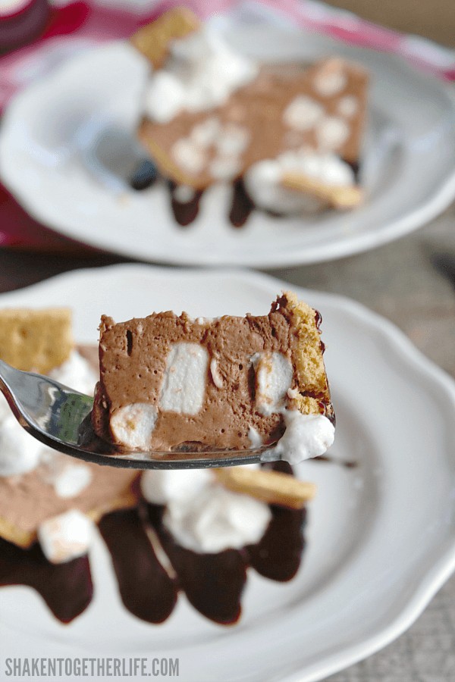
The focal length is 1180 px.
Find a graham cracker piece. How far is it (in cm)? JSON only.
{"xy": [307, 355], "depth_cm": 22.8}
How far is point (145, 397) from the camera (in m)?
0.229
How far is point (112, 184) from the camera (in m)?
0.374
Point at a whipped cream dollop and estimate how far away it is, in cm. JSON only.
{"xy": [205, 510], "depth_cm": 27.0}
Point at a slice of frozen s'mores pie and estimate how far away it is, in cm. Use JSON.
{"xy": [217, 381], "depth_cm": 22.9}
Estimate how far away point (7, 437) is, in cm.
26.4
